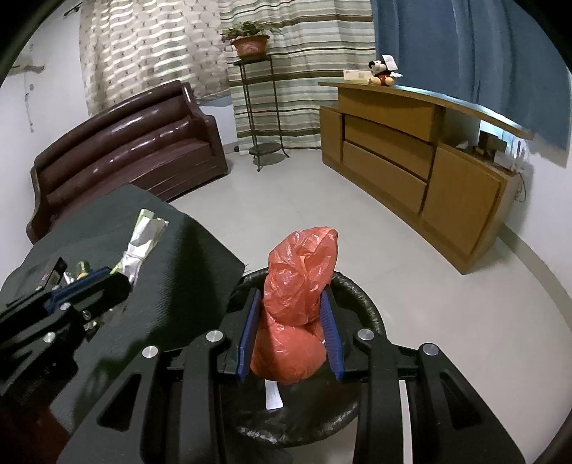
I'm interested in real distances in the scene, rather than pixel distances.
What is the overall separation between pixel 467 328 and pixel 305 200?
3.627ft

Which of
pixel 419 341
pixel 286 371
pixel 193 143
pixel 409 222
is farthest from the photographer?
pixel 193 143

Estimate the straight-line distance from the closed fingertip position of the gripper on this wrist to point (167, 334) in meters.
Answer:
0.10

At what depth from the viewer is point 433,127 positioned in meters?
0.62

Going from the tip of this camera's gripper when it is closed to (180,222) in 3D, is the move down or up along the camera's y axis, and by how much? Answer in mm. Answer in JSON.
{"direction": "up", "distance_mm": 58}

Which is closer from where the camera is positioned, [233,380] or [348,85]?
[233,380]

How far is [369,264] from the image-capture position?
892mm

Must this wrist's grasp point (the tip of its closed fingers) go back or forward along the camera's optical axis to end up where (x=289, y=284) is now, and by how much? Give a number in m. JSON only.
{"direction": "back", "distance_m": 0.027}

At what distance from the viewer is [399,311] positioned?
0.70 meters

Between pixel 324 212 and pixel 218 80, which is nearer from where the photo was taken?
pixel 324 212

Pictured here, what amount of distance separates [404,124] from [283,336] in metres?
0.98

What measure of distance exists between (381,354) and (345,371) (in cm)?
1.3

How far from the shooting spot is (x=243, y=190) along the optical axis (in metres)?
1.51

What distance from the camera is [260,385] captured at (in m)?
0.26

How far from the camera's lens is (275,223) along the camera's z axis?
1.19m

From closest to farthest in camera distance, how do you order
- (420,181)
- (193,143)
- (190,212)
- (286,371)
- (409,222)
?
(286,371)
(420,181)
(409,222)
(190,212)
(193,143)

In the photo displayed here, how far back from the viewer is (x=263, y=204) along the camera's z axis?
1.34m

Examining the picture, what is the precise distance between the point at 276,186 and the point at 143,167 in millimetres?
1069

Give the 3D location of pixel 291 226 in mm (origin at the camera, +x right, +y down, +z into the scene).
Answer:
(9, -77, 1152)

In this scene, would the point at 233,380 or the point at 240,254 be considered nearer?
the point at 233,380

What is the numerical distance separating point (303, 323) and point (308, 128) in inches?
79.40

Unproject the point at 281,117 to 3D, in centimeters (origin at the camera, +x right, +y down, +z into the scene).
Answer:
(-7.3, -110.1, 174.4)

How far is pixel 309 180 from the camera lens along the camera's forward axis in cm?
150.0

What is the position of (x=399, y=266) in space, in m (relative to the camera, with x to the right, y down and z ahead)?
(0.472, 0.108, 0.857)

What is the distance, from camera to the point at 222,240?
3.719ft

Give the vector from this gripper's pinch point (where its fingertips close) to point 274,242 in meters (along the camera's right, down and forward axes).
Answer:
(-0.073, -0.030, 0.947)

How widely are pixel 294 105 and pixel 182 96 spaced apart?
42.47 inches
